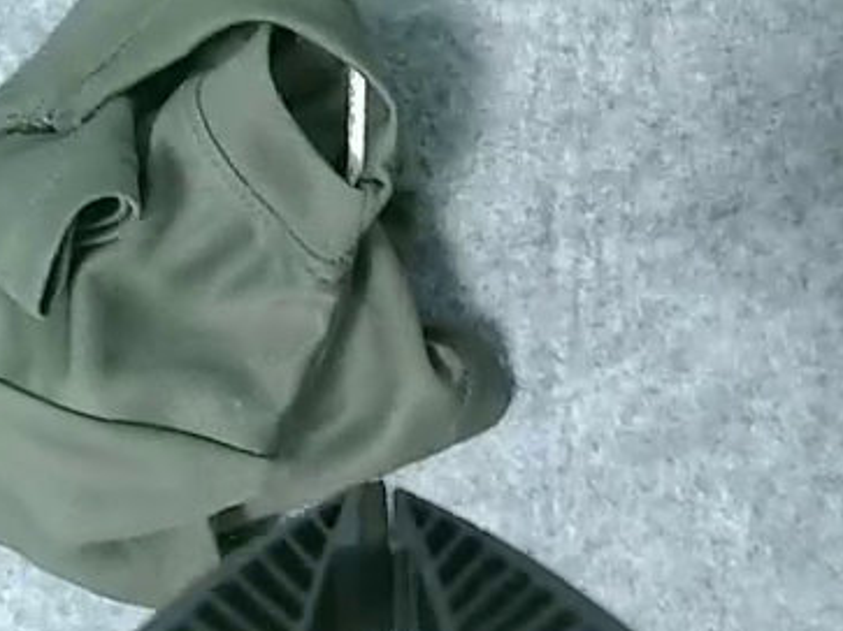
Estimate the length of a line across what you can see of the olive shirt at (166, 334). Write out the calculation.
Actual size ≈ 13.2 cm
Endpoints: (47, 41), (242, 520)
Size in pixels = sqrt((242 - 47)^2 + (520 - 41)^2) = 517 px
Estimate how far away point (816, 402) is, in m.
0.253
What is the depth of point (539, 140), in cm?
26.6
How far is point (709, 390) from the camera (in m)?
0.258
